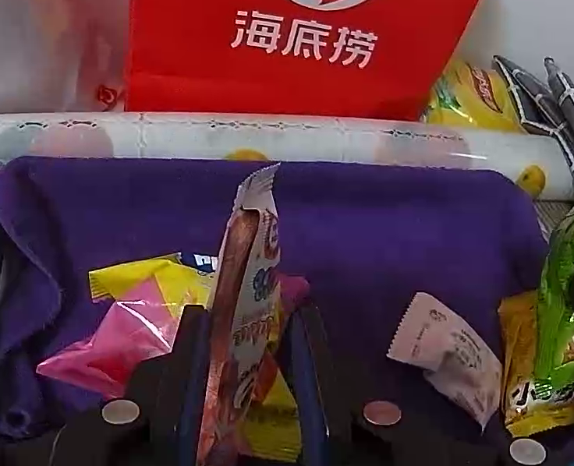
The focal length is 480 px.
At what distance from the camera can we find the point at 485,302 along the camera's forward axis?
0.28m

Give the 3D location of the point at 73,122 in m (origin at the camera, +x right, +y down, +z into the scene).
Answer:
(-0.117, -0.060, 0.240)

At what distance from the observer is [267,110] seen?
0.33 metres

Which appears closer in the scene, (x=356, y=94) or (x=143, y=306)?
(x=143, y=306)

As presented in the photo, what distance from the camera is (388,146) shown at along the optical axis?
0.31 metres

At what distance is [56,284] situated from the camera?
0.20 meters

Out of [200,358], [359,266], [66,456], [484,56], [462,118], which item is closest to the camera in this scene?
[66,456]

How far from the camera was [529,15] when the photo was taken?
43.3 centimetres

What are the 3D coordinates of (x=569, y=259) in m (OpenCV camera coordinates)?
(0.116, 0.013, 0.172)

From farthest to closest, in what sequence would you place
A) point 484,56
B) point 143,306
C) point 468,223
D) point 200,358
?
1. point 484,56
2. point 468,223
3. point 143,306
4. point 200,358

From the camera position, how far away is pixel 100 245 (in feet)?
0.80

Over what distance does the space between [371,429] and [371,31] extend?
0.28m

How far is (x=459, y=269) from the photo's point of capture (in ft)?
0.98

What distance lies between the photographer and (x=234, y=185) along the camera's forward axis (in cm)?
27.1

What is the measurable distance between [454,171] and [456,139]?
27 mm

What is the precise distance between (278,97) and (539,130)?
0.27 m

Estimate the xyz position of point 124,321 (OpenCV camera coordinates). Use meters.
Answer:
(-0.056, 0.032, 0.159)

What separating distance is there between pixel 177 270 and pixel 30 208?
101mm

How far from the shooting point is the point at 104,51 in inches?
13.17

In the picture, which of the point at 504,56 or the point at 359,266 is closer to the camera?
the point at 359,266

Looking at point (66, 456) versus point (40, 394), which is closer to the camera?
point (66, 456)

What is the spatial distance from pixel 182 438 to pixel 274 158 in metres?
0.22

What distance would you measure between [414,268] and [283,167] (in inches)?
4.00
